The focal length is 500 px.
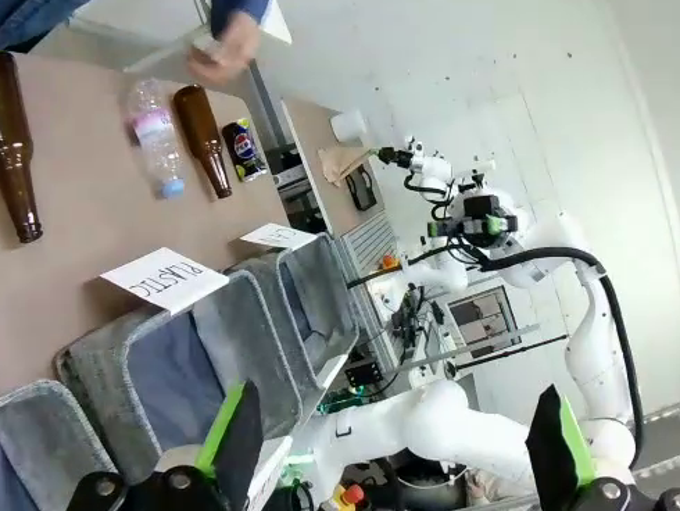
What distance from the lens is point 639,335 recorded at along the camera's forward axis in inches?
124.12

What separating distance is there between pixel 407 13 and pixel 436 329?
2128mm

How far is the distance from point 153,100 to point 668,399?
3947mm

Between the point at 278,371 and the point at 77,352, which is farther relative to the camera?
the point at 278,371

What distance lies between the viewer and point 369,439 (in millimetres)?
915

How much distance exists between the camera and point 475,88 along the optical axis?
316.7 cm

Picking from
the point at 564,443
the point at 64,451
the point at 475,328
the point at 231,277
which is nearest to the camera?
the point at 564,443

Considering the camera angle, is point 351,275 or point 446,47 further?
point 446,47

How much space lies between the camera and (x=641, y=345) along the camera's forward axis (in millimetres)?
3158

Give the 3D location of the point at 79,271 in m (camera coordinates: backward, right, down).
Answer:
(-0.498, -0.283, 0.015)

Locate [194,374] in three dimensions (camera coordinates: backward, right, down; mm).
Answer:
(-620, -188, 151)

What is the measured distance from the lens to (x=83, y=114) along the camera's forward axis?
1.857 ft

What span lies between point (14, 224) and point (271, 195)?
67.2 cm

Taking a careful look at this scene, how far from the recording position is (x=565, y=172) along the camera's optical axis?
311.2 cm

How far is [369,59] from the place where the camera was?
3.310 meters

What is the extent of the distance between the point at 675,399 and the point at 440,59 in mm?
3063

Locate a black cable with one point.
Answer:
(627,353)

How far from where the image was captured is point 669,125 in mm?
2663
